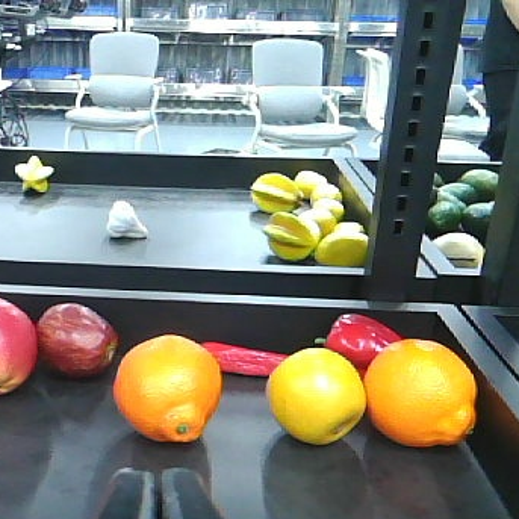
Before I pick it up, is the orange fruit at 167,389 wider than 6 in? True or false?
false

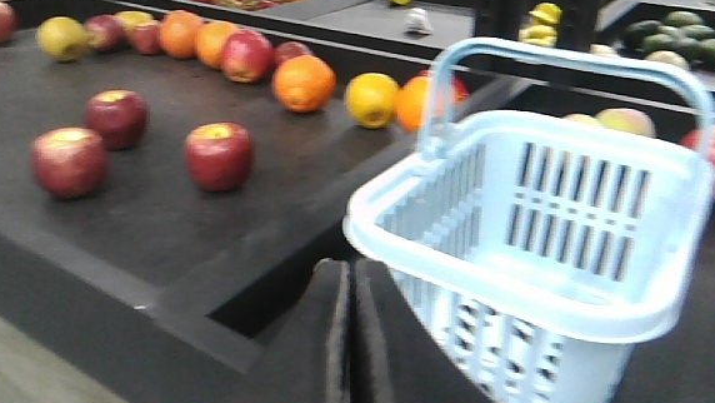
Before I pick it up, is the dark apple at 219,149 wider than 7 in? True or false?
false

